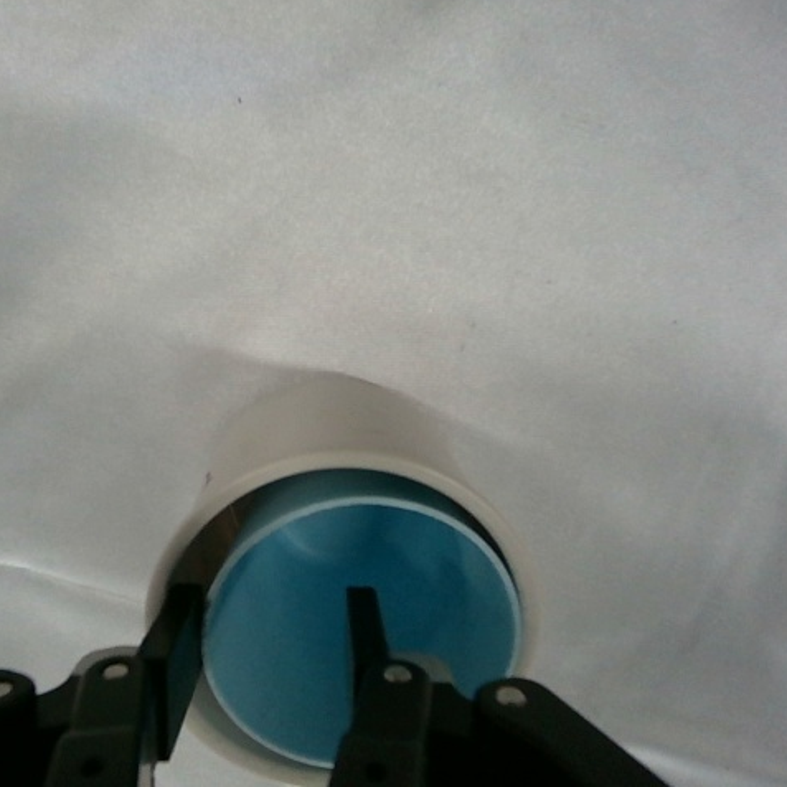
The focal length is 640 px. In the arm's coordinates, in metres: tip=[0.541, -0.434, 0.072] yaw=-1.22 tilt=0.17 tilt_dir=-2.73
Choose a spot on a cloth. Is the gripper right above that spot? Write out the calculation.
Cloth: pixel (81, 225)
Going straight down, the gripper lands at: (279, 543)
Error right in the picture ≈ -0.061 m
Error up in the picture ≈ 0.106 m
Picture right, in the arm's axes = (cos(yaw), sin(yaw)) = (cos(-1.22), sin(-1.22)) = (0.344, -0.939)
Picture up, in the arm's axes = (-sin(yaw), cos(yaw)) = (0.939, 0.344)
Move = error right × picture right + error up × picture up = -0.061 × (0.344, -0.939) + 0.106 × (0.939, 0.344) = (0.079, 0.094) m
Goal = tip + move = (0.541, -0.434) + (0.079, 0.094) = (0.620, -0.340) m
Distance to move = √(0.079² + 0.094²) = 0.123 m
Lined up (within 0.02 m)? 0.123 ≥ 0.02, so no
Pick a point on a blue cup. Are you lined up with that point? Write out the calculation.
Blue cup: pixel (324, 532)
Going straight down, the gripper lands at: (279, 543)
Error right in the picture ≈ 0.016 m
Error up in the picture ≈ 0.000 m
Picture right, in the arm's axes = (cos(yaw), sin(yaw)) = (cos(-1.22), sin(-1.22)) = (0.344, -0.939)
Picture up, in the arm's axes = (-sin(yaw), cos(yaw)) = (0.939, 0.344)
Move = error right × picture right + error up × picture up = 0.016 × (0.344, -0.939) + 0.000 × (0.939, 0.344) = (0.006, -0.015) m
Goal = tip + move = (0.541, -0.434) + (0.006, -0.015) = (0.547, -0.449) m
Distance to move = √(0.006² + (-0.015)²) = 0.016 m
Lined up (within 0.02 m)? 0.016 < 0.02, so yes
